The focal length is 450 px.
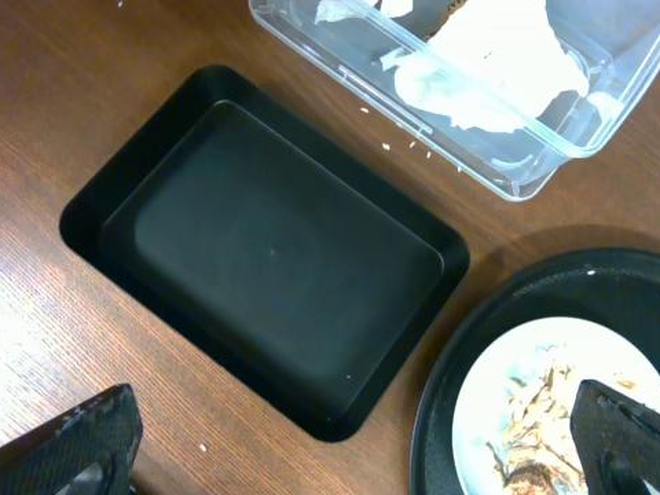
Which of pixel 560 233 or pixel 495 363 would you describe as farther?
pixel 560 233

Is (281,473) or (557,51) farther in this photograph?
(557,51)

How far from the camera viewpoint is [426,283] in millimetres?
375

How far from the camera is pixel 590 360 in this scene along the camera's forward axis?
0.357 m

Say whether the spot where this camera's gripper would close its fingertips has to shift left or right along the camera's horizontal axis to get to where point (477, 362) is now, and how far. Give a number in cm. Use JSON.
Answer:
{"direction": "right", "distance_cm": 11.1}

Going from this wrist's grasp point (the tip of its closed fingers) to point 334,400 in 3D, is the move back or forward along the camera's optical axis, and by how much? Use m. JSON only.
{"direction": "forward", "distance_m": 0.259}

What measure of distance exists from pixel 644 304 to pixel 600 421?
37.0cm

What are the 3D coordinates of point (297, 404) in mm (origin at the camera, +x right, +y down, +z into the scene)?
(-25, 123, 352)

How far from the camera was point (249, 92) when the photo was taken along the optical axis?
389 millimetres

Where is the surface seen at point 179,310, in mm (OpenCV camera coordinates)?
(-120, 50, 368)

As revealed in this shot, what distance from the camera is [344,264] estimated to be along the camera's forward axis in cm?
37.8

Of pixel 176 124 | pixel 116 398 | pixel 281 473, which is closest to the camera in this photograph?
pixel 116 398

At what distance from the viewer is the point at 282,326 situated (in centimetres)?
36.6

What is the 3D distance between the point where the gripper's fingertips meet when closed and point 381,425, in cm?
28.1

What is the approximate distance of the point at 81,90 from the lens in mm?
410

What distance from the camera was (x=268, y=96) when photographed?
38.0 cm

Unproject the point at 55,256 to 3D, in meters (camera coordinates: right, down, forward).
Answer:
(-0.222, 0.007, 0.376)

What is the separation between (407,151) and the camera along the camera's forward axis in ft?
1.322

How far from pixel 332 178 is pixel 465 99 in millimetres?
129

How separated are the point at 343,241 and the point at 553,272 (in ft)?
0.598

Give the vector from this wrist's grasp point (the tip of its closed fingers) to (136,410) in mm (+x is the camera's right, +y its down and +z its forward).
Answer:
(-47, 2, 4)

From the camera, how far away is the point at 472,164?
15.56 inches

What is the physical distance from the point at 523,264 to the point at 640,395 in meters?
0.142

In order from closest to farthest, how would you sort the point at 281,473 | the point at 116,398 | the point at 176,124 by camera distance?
the point at 116,398
the point at 281,473
the point at 176,124

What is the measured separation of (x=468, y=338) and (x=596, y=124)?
0.208 metres

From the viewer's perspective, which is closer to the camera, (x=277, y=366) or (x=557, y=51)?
(x=277, y=366)

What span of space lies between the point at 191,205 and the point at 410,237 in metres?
0.188
